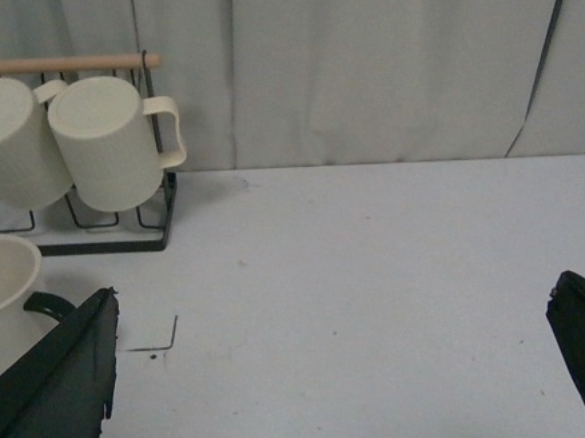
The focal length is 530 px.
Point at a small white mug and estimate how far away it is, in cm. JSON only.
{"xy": [98, 118], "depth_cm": 42.4}
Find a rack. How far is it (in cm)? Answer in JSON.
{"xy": [154, 233], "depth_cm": 54.2}
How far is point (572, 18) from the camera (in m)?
0.54
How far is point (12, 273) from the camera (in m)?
0.40
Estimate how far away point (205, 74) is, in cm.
56.8
